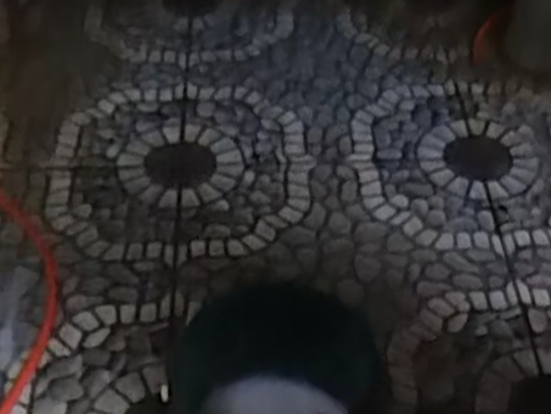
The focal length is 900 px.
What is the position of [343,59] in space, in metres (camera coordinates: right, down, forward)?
(0.103, -0.224, 1.353)

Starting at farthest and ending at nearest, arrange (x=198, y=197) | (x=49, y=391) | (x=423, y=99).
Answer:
(x=423, y=99)
(x=198, y=197)
(x=49, y=391)

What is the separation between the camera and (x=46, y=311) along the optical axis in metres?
1.026

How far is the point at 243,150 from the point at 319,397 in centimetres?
43.2

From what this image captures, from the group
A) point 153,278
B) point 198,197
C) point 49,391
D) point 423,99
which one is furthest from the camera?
point 423,99

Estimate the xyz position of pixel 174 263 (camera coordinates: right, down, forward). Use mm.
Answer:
(-119, 66, 1077)

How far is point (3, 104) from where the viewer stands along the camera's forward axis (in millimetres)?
1263

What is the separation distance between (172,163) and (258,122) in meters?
0.140

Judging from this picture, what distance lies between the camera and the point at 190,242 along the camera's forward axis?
1099mm

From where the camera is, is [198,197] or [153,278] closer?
[153,278]

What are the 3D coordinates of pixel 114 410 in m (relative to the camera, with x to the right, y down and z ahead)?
(-0.162, 0.206, 0.936)

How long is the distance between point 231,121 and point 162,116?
0.096 metres

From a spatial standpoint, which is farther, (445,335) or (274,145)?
(274,145)

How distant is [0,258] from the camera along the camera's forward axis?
107.0 cm

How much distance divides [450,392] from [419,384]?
3.4 cm

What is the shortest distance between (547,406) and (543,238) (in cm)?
23.8

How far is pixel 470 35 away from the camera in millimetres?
1388

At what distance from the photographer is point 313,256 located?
42.38 inches

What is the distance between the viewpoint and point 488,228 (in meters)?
1.098

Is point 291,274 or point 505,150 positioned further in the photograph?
point 505,150

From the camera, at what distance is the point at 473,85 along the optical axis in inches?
50.69

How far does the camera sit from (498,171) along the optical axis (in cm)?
117.2

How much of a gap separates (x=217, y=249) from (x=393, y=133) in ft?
1.007
